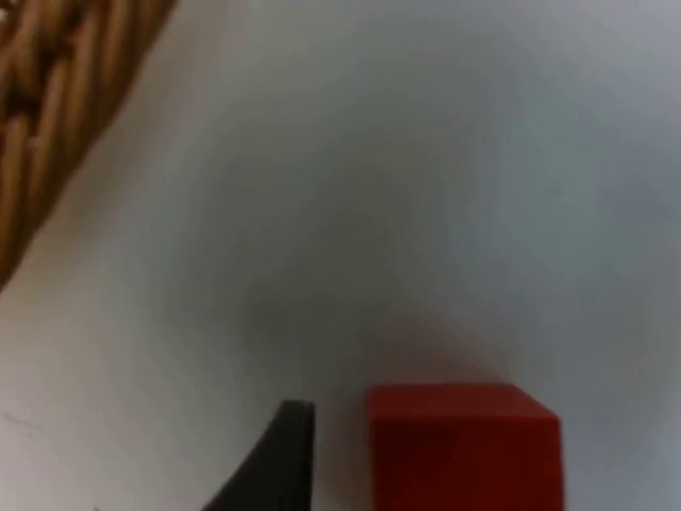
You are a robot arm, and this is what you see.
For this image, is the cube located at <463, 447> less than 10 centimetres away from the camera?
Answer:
No.
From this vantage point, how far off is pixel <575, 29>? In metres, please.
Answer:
Close to 0.227 metres.
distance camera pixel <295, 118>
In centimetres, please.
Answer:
Around 23.0 centimetres.
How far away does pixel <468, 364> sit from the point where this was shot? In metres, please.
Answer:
Somewhere near 0.224 metres.
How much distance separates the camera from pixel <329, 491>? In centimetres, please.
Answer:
22.4 centimetres from the camera.
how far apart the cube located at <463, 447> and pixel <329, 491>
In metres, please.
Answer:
Estimated: 0.069 metres.
